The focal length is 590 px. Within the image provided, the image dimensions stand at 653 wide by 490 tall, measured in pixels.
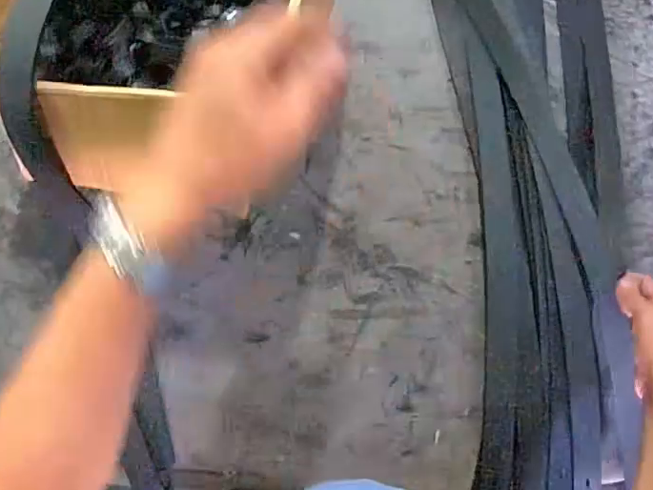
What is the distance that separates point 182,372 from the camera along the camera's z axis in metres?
0.585

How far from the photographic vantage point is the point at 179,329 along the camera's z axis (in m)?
0.591

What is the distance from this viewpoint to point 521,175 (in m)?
0.628

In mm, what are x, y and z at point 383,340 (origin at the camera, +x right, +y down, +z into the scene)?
(61, 99, 610)

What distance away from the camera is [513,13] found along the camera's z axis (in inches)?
26.41

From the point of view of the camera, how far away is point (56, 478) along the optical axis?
298 mm

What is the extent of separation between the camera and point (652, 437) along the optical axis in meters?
0.445

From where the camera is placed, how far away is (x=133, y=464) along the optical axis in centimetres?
55.9

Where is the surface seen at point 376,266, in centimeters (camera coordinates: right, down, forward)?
(5.4, 2.3, 62.2)

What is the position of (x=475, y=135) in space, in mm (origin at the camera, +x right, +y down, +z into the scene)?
(171, -122, 644)

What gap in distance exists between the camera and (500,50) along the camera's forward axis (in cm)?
65.9

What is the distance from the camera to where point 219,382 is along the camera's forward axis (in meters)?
0.588
